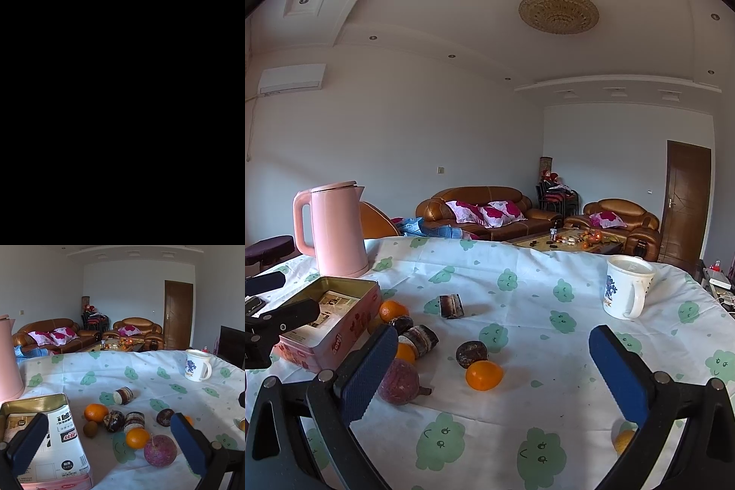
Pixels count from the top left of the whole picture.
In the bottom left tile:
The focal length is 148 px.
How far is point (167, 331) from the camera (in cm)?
406.2
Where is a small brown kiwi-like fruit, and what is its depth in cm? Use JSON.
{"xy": [90, 428], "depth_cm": 24.5}
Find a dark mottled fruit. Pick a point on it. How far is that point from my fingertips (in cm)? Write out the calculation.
Where the fingertips would meet: at (108, 410), depth: about 13.1 cm
Dark mottled fruit: at (113, 420), depth: about 24.6 cm
Forward = object depth - fingertip depth = 24.6 - 13.1 = 11.5 cm
Right of the fingertips: about 0.8 cm
Down from the fingertips: about 4.9 cm
Straight-line distance = sqrt(forward^2 + right^2 + down^2) = sqrt(11.5^2 + 0.8^2 + 4.9^2) = 12.5 cm
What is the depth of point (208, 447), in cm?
6.1
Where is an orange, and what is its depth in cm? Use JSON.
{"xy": [137, 438], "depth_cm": 21.5}
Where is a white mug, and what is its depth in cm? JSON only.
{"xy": [197, 365], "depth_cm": 43.3}
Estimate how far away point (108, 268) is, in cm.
383.5
